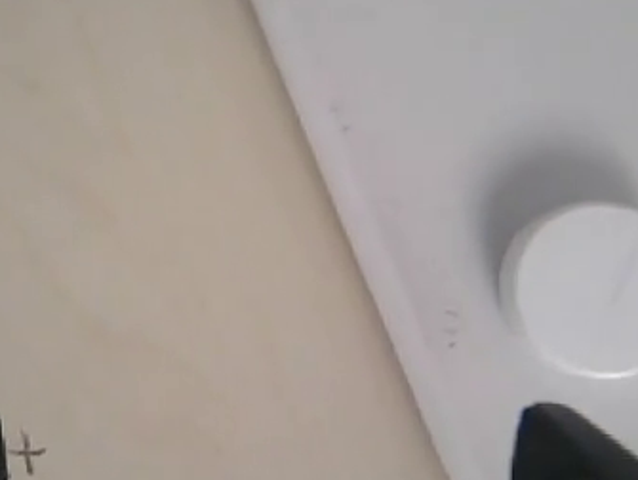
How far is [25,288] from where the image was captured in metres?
0.221

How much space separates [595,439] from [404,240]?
11.4 centimetres

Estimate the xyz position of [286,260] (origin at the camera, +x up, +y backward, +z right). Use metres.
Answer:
(-0.005, -0.221, -0.008)

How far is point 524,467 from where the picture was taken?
11.7cm

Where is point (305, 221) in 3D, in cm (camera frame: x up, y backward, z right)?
(0.4, -22.2, -0.3)

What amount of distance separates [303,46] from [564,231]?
0.073 m

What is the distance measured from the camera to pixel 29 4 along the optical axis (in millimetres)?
227

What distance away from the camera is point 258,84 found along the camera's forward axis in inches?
8.87

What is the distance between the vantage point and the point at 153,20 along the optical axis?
0.227m

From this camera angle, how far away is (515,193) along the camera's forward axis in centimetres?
22.1

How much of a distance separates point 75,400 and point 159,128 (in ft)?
0.222

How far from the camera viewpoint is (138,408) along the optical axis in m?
0.218

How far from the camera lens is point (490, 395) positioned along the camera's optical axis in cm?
21.6

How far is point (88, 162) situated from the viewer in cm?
22.4

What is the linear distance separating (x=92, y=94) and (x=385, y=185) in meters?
0.075

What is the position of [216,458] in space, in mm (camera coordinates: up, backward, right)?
(-50, -217, -24)

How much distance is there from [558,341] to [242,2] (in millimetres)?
108

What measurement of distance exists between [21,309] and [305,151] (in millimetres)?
78
